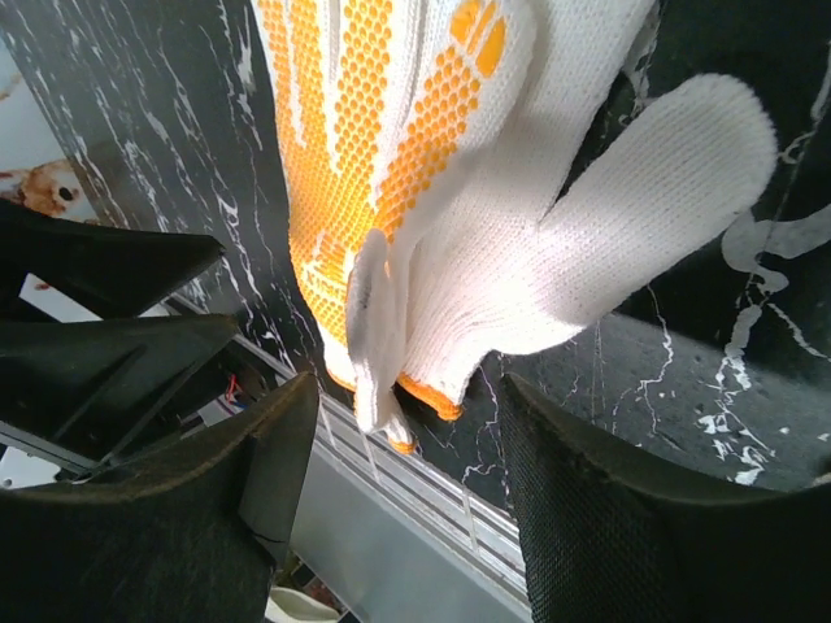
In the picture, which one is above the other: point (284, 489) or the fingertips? In the picture, the fingertips are above point (284, 489).
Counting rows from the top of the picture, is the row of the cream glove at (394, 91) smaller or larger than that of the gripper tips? The row number is smaller for the cream glove at (394, 91).
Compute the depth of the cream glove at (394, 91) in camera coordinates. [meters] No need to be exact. Looks like 0.15 m.
